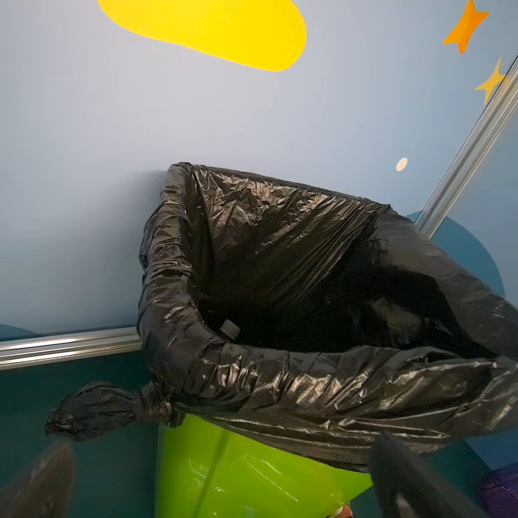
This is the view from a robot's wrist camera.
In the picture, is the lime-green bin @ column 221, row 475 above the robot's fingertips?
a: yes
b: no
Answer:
b: no
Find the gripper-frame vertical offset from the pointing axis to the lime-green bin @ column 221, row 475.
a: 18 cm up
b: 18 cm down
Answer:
b: 18 cm down
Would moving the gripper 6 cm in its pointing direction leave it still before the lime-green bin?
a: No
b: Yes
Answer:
b: Yes
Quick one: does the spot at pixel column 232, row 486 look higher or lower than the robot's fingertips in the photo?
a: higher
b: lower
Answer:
b: lower
